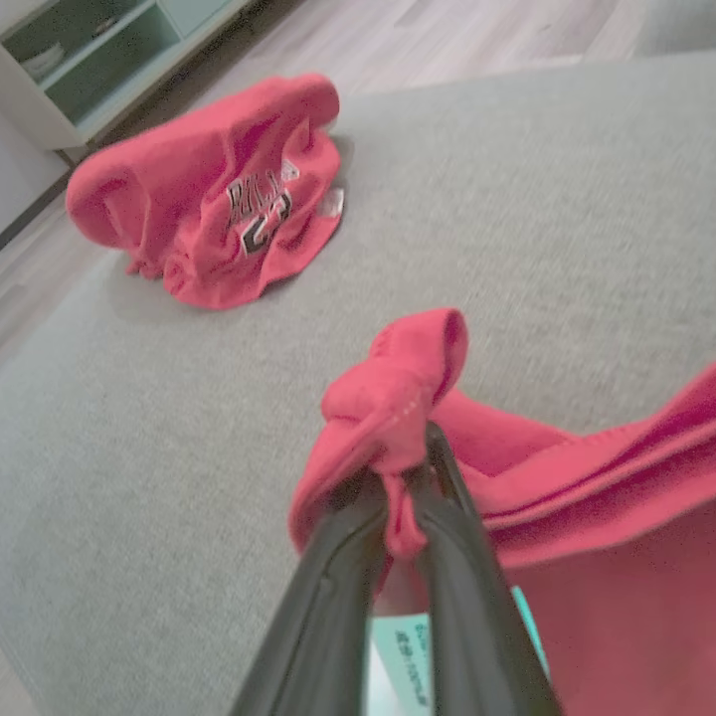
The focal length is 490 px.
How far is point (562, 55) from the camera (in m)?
1.052
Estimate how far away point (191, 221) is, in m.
0.281
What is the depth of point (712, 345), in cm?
15.9
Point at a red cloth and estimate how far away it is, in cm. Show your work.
Location: (197, 195)
Edges: (186, 114), (261, 291)
Apparent size = sqrt((261 - 186)**2 + (291 - 114)**2) = 192 px
True size ~ 10.7 cm
Depth = focal length * true size / apparent size = 490 * 10.7 / 192 = 27.3 cm
